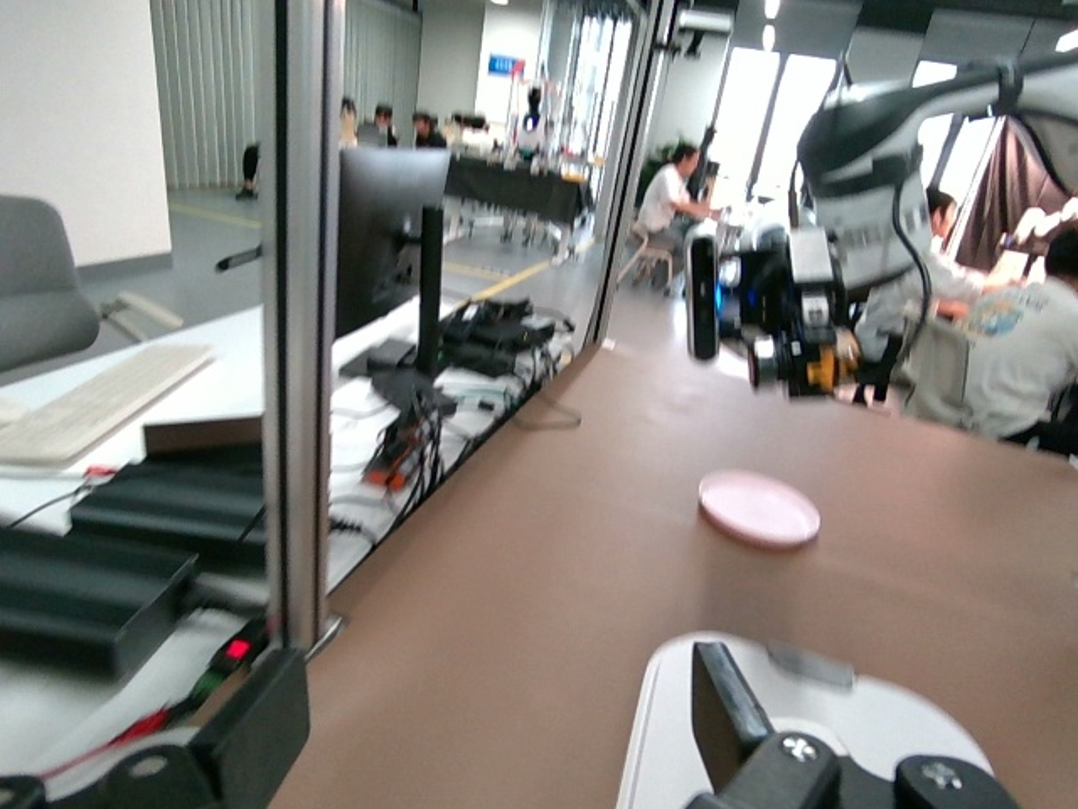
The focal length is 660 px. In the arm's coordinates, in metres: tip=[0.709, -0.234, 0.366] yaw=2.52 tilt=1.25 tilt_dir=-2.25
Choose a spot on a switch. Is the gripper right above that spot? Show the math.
Switch: pixel (812, 358)
Going straight down, the gripper lands: below the picture
Gap right in the picture ≈ 0.222 m
Gap up in the picture ≈ 0.346 m
Picture right, in the arm's axes = (cos(yaw), sin(yaw)) = (cos(2.52), sin(2.52)) = (-0.813, 0.582)
Picture up, in the arm's axes = (-sin(yaw), cos(yaw)) = (-0.582, -0.813)
Move = gap right × picture right + gap up × picture up = 0.222 × (-0.813, 0.582) + 0.346 × (-0.582, -0.813) = (-0.382, -0.152) m
New position = tip + move = (0.709, -0.234) + (-0.382, -0.152) = (0.327, -0.386) m
Distance to move = √((-0.382)² + (-0.152)²) = 0.411 m
Lined up (within 0.02 m)? 0.411 ≥ 0.02, so no
